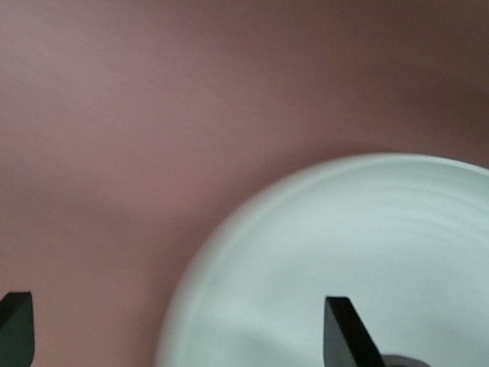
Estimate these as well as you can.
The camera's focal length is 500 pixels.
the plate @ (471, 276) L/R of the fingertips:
right
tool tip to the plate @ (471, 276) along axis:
0.078 m
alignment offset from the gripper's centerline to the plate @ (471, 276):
0.140 m right and 0.025 m down
